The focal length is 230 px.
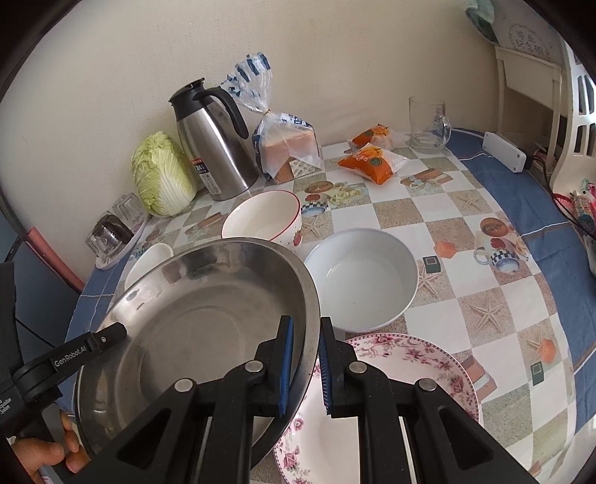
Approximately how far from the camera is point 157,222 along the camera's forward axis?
0.534m

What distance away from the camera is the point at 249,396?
0.066m

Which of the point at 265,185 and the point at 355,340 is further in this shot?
the point at 265,185

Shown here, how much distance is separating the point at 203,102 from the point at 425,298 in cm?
49.6

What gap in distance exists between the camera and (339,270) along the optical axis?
24.9 cm

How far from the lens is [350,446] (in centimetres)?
15.2

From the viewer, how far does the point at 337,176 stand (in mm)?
410

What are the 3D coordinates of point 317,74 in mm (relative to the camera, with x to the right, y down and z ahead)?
(33, -420, 382)

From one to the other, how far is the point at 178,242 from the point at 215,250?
304mm

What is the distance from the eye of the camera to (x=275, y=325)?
0.150m

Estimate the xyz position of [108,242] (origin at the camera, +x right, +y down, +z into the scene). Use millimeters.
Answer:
(-551, -57, 476)

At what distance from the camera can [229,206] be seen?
45.7 centimetres

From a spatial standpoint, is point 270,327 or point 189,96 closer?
point 270,327

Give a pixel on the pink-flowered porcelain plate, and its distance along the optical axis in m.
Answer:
[417,369], 0.176 m

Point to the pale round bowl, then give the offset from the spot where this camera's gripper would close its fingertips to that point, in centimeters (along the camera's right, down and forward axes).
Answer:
(363,279), offset (6.6, -1.8, 11.3)

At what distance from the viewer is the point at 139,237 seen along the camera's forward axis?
519 millimetres

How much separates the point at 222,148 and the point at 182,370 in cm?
41.4

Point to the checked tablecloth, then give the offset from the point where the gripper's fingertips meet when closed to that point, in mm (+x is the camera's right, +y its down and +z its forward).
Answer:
[466,268], offset (199, -29, 98)

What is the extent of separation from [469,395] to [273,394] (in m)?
0.176

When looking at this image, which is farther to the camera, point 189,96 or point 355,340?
point 189,96
